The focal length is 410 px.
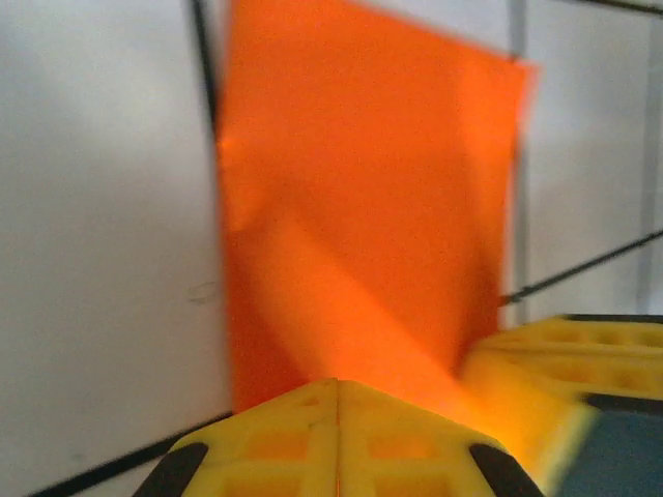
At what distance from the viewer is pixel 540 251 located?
15.0 centimetres

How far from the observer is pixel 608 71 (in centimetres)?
16.0

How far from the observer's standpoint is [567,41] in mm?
143

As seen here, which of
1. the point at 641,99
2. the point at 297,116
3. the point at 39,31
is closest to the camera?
the point at 39,31

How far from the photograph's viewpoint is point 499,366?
0.120 meters

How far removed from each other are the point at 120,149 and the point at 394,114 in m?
0.066

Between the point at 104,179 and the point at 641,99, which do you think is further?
the point at 641,99

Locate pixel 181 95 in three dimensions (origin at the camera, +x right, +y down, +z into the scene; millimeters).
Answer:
(-29, -30, 79)

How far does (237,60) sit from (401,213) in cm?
5.6

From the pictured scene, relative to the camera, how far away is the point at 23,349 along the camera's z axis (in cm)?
7.0

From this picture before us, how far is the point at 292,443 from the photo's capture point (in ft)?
0.239

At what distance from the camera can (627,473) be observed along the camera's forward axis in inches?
3.80

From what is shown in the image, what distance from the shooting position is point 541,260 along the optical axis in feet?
0.496

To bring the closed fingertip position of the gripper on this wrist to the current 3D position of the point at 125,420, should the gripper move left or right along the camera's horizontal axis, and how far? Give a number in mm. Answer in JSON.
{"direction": "left", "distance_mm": 42}

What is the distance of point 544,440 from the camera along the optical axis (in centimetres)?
10.5

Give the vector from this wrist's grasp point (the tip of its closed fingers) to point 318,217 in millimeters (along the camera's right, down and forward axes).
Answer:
(-4, -42, 4)

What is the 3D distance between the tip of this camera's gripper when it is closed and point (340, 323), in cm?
2.0

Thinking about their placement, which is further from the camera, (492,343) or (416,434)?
(492,343)

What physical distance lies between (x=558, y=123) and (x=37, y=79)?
0.505 feet

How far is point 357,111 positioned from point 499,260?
0.073 metres

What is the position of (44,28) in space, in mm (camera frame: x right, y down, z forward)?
(-47, -36, 66)

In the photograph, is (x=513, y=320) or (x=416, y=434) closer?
(x=416, y=434)

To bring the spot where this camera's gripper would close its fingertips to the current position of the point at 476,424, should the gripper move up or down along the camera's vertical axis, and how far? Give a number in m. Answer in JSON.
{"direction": "down", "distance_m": 0.020}

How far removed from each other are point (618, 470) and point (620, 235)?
0.121 m

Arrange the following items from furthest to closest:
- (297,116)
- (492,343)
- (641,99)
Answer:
(641,99), (492,343), (297,116)

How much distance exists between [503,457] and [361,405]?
26mm

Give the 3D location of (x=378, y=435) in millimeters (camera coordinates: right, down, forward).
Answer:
(8, 32, 70)
